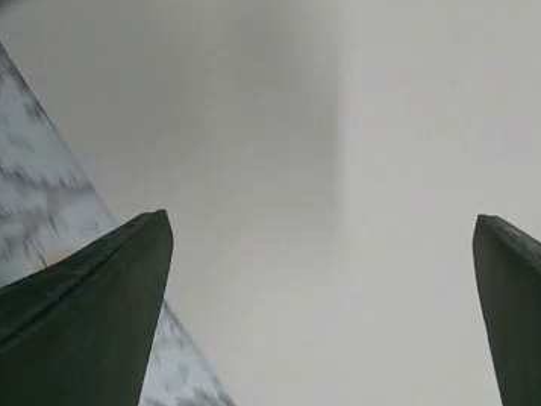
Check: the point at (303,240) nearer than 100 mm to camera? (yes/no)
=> no
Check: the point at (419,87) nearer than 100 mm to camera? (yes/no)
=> no
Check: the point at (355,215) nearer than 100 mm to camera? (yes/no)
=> no
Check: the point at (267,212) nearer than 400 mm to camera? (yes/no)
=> yes
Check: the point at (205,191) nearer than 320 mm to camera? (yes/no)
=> yes
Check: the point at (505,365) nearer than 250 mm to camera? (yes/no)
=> yes
